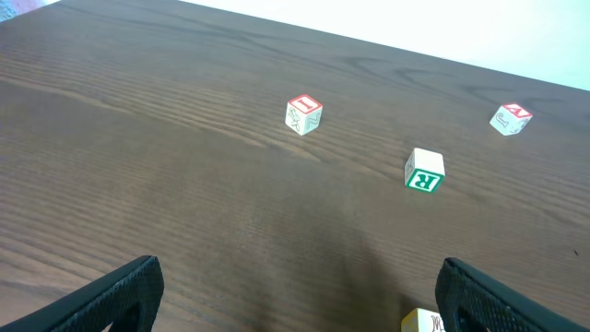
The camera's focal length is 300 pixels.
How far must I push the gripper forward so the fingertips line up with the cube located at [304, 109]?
about 25.6 cm

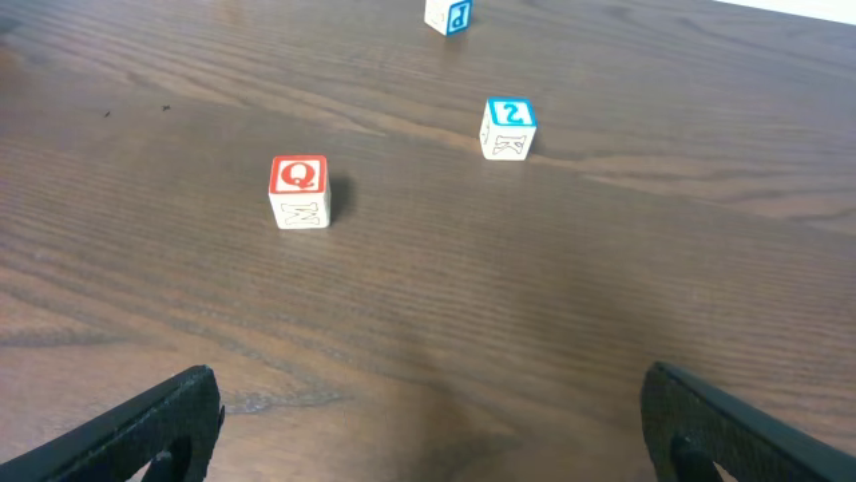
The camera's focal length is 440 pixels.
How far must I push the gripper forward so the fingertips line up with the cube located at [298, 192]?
about 15.1 cm

